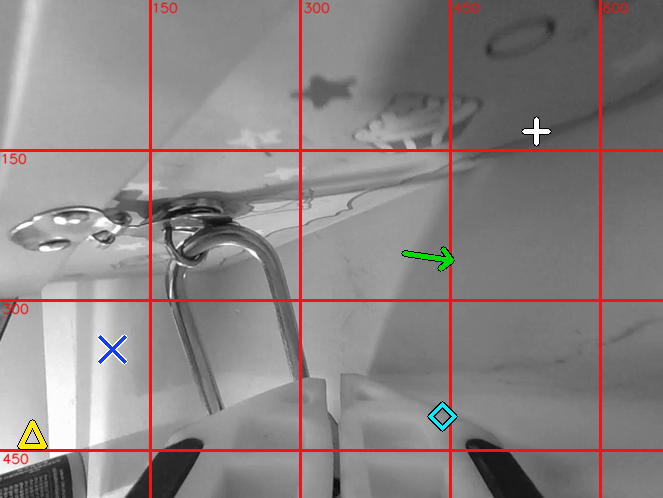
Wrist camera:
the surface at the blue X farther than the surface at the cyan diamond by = 8.5 inches.
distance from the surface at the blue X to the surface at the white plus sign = 11.9 inches.
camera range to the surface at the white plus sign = 2.8 inches.
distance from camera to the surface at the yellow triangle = 21.8 inches.
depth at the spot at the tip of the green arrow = 3.4 inches.
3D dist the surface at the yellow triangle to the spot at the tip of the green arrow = 27.0 inches.
